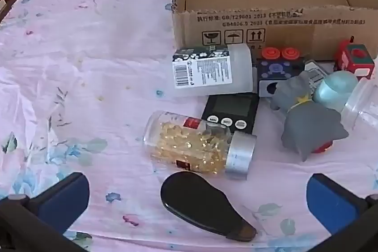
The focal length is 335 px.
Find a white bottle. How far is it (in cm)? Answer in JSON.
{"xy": [212, 68], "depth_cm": 30.9}
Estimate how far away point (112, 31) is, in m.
0.44
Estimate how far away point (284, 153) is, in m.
0.30
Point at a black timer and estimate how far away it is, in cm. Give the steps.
Pixel: (232, 111)
Endpoints: (205, 105), (255, 115)
Span in pixels = √((255 - 205)² + (115 - 105)²) = 51 px
Actual span ≈ 5.1 cm
Depth = focal length · actual span / span in pixels = 335 · 5.1 / 51 = 33.5 cm
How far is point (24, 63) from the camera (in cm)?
40.1
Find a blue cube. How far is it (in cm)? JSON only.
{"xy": [278, 67], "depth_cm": 32.5}
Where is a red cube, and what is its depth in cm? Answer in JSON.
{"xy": [355, 60], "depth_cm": 31.6}
